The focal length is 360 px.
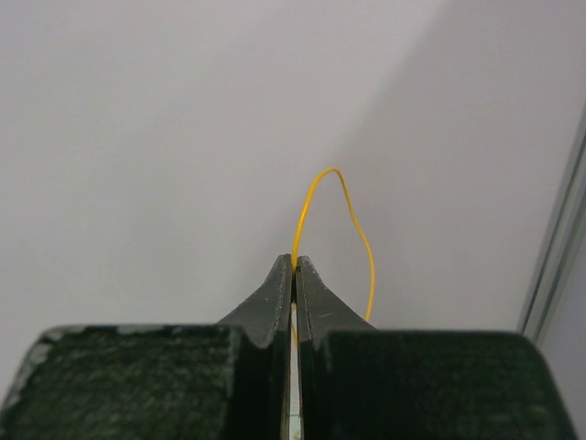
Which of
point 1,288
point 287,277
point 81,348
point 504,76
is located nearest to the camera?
point 81,348

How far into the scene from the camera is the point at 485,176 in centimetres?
46.9

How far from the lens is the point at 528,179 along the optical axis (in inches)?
18.59

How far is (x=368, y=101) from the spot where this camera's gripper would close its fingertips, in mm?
322

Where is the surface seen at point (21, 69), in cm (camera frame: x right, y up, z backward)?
(-30.7, 17.1, -39.5)

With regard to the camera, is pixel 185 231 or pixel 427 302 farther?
pixel 427 302

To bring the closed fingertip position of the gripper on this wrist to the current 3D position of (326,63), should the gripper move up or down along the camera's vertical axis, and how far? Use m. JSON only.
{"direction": "up", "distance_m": 0.193}

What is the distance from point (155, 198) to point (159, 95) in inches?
5.42

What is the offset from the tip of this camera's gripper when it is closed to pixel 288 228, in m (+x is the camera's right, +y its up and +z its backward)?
(-0.011, 0.008, -0.359)

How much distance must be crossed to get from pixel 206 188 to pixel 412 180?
0.27 meters

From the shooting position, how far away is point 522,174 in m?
0.47

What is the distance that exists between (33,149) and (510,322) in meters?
0.77

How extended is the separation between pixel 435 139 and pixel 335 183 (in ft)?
0.44

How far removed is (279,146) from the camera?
44.5 cm

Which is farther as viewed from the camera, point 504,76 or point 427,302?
point 427,302

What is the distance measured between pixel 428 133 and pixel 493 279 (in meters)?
0.28

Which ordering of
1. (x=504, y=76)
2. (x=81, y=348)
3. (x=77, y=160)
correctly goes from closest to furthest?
(x=81, y=348), (x=504, y=76), (x=77, y=160)

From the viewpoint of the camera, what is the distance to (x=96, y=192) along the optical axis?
0.48 meters

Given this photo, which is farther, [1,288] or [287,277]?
[1,288]

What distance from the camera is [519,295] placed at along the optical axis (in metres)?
0.58

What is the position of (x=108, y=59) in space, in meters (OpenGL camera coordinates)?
(-0.208, 0.180, -0.391)

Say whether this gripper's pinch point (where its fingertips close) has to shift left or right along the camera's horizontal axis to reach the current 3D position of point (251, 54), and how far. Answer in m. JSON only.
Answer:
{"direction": "left", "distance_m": 0.049}

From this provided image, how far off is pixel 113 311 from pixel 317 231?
373 millimetres

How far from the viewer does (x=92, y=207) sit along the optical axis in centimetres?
48.9

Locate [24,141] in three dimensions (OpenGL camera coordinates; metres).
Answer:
(-0.339, 0.100, -0.439)

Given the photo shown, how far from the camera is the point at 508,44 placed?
1.269ft

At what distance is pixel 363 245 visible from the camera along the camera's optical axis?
1.725 ft
